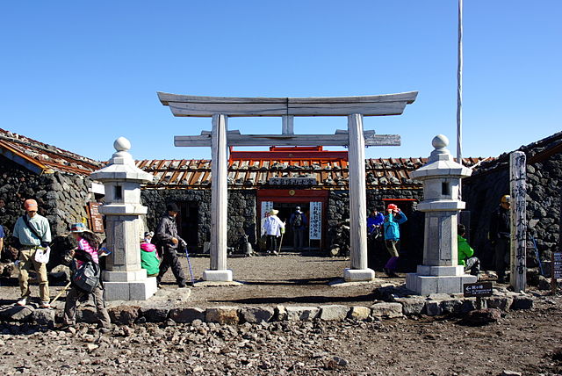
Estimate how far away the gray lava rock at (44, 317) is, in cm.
633.2
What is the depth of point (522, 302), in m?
6.816
